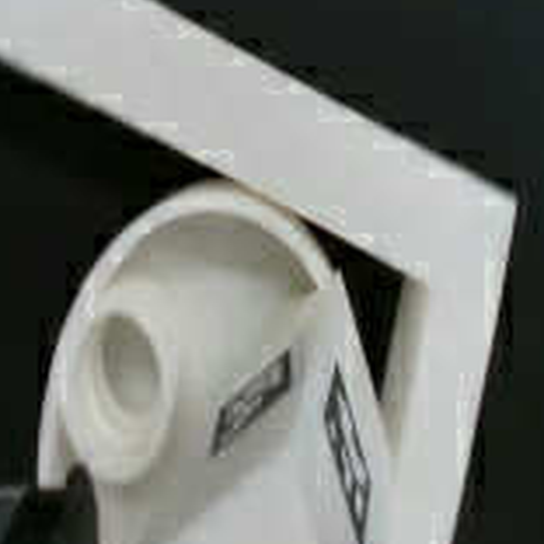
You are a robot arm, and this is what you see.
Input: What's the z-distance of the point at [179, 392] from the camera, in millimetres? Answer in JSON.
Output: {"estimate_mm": 183}
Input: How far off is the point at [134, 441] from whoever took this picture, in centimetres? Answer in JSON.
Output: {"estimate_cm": 16.9}
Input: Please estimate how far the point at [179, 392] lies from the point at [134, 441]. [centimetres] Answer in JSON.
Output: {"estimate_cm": 1.9}
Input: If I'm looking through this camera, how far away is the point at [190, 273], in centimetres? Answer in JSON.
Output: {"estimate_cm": 17.8}
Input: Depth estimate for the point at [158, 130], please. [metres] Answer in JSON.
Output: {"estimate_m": 0.154}
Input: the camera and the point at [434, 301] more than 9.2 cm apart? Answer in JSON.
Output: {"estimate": true}
